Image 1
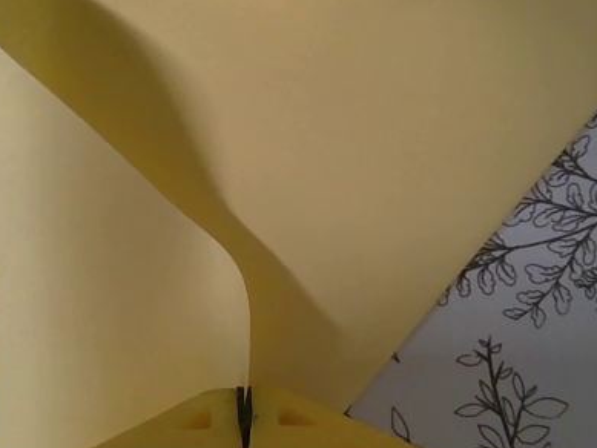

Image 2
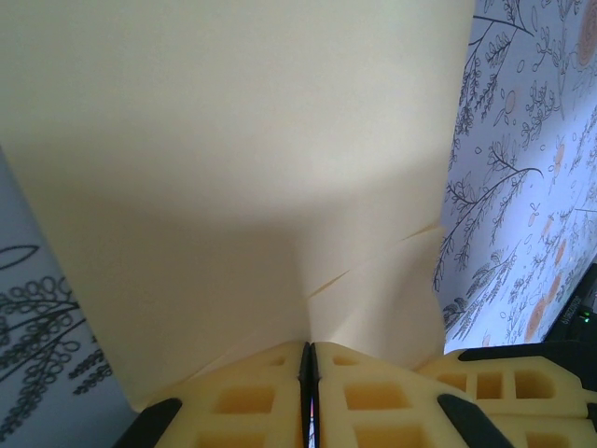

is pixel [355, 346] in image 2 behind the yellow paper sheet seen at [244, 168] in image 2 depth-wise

yep

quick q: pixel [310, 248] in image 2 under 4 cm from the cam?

nope

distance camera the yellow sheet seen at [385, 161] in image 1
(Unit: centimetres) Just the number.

9.9

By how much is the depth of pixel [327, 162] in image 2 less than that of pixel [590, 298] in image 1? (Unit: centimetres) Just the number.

2.2

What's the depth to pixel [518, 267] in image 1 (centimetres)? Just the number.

10.4

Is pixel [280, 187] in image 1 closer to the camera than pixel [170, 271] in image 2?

nope

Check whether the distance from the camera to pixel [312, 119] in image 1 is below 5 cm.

nope

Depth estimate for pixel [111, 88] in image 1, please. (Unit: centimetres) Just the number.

9.9

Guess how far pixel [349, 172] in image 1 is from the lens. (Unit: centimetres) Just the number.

9.9

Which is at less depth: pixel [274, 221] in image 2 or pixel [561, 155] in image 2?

pixel [274, 221] in image 2

